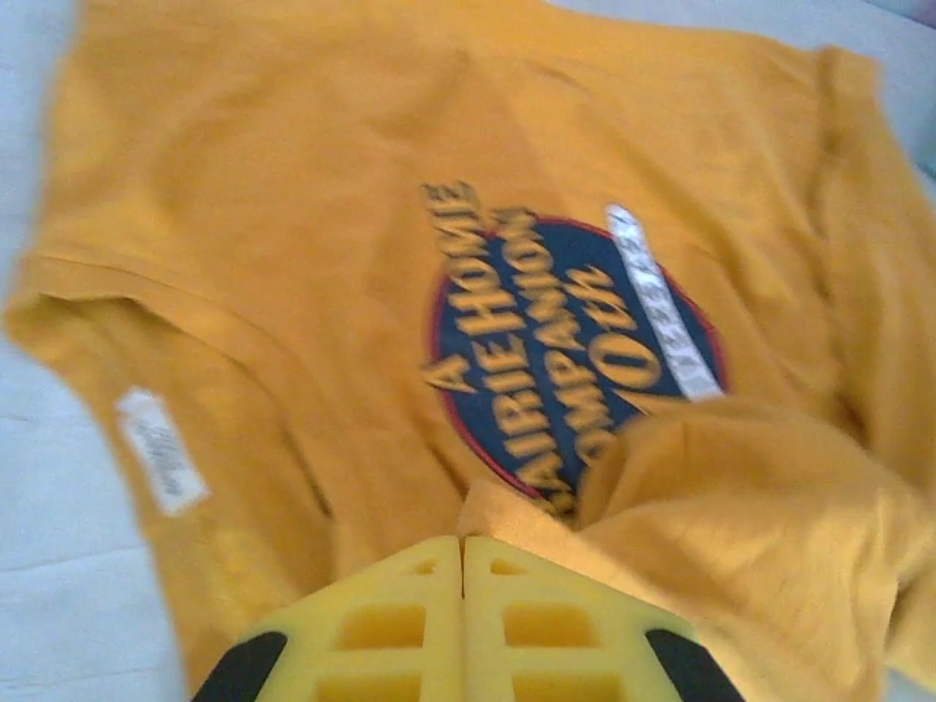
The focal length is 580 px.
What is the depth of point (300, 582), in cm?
20.3
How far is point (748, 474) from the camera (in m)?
0.190
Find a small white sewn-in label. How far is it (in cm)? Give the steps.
Position in the image: (161, 449)
Edges: (129, 391), (188, 507)
Size in pixels = √((188 - 129)² + (507 - 391)²) = 130 px
Real size ≈ 4.9 cm
Distance = focal length × real size / size in pixels = 580 × 4.9 / 130 = 21.9 cm
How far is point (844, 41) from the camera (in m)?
0.510
